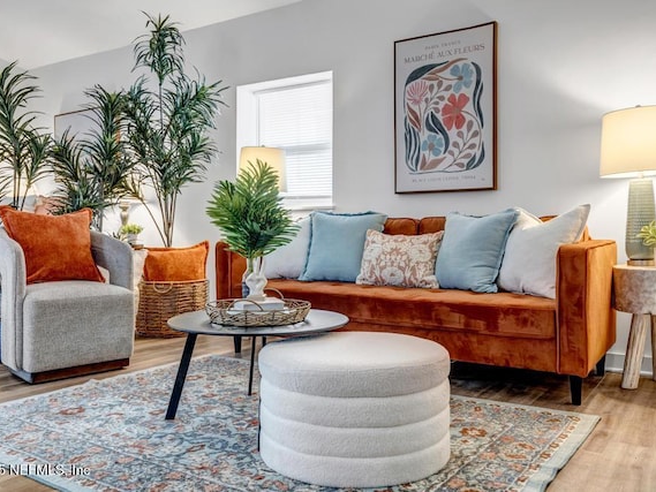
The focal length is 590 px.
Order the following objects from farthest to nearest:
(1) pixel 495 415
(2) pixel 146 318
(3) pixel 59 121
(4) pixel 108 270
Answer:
(3) pixel 59 121
(2) pixel 146 318
(4) pixel 108 270
(1) pixel 495 415

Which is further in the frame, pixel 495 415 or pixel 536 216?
pixel 536 216

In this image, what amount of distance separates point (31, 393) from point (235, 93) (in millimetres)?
2932

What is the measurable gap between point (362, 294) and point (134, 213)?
3.27 metres

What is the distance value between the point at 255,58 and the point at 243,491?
12.4 feet

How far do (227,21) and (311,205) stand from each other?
173cm

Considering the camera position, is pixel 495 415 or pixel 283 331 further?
pixel 495 415

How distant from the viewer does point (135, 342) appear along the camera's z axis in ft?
13.2

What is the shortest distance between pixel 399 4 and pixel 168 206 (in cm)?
255

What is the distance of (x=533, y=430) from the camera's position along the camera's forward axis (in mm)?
2211

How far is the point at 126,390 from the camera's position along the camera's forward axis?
275 cm

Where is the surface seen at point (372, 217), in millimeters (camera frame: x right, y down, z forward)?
(285, -183, 3726)

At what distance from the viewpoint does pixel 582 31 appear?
3.37 m

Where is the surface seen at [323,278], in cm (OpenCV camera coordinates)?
(-3, 20, 365)

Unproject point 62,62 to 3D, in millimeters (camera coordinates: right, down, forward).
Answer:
(-2751, -1902, 6094)

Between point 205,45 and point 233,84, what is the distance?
48 centimetres

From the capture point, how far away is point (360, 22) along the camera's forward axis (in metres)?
4.18

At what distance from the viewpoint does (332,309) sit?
10.5 feet

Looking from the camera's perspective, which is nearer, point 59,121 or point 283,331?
point 283,331

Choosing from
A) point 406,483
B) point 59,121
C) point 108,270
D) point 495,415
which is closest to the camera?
point 406,483

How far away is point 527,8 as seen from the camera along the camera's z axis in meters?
3.53

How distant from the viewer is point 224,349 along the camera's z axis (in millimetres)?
3719

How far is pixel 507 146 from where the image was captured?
11.9 ft
